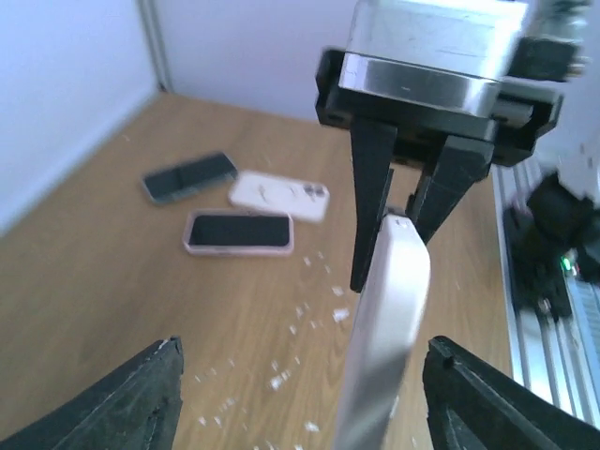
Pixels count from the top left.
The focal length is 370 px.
The distance of the white case near [259, 191] from the phone near [178, 182] is about 13 centimetres.
Between the pink case near [204, 250] and the white case near [259, 191], the one lying at greater depth is the white case.
The true length of the white case near [259, 191], not its pixel size, is 16 centimetres.
Physically, the phone near [178, 182] is about 15 centimetres in length.
